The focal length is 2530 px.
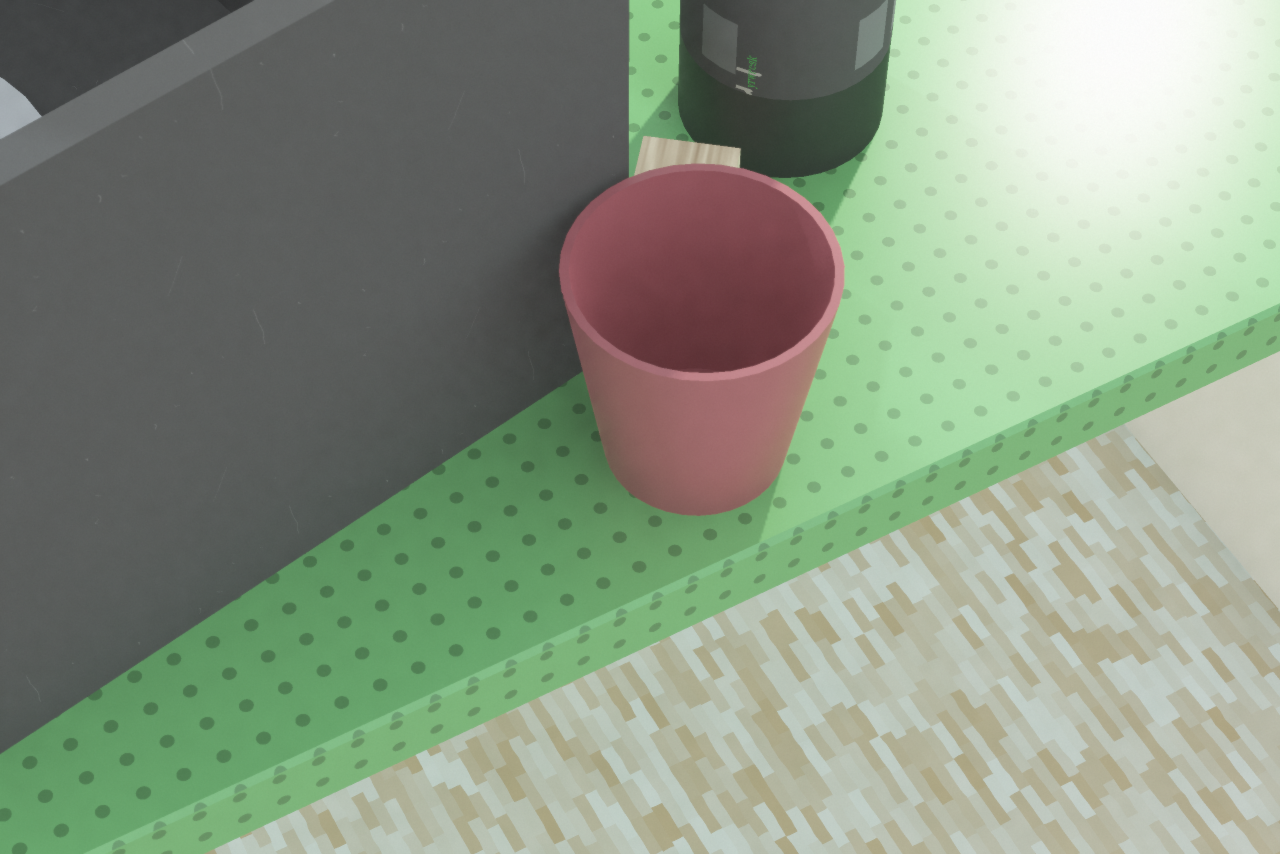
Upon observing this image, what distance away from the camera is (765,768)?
1.62 m

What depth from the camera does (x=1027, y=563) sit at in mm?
1720

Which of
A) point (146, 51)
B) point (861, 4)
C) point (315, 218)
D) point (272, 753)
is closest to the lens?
point (315, 218)

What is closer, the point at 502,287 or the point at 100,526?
the point at 100,526

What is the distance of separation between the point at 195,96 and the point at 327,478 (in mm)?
185

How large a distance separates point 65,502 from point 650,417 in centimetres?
17.7

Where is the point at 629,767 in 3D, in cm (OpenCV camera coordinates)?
(-0.7, 21.8, 162.3)

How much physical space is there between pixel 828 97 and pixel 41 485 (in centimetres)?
32.4

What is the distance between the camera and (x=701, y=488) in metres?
0.81

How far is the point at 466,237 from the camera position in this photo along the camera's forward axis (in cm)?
76.3

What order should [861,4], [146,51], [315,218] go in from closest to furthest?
[315,218] → [861,4] → [146,51]

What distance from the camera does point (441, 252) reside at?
0.76 meters

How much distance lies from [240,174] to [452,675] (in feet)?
0.63

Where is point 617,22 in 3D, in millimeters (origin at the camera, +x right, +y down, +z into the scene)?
(-7, -119, 745)

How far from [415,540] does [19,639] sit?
0.449 feet

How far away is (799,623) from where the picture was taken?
5.544 ft

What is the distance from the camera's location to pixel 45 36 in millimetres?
951

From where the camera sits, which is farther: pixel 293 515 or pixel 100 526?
pixel 293 515

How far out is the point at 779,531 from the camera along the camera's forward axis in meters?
0.82

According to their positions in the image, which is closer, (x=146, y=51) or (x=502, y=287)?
(x=502, y=287)

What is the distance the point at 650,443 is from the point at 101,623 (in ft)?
0.58

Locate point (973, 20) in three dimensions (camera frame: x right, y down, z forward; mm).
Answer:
(127, -155, 964)

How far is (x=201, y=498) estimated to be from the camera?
2.479 feet
